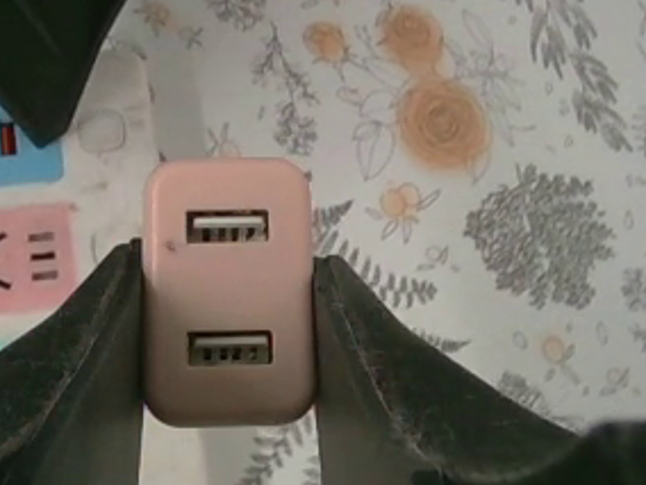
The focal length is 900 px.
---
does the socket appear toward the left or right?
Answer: left
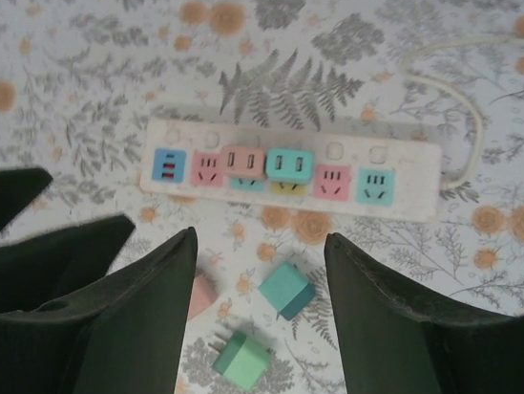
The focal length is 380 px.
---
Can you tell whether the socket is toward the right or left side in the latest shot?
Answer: right
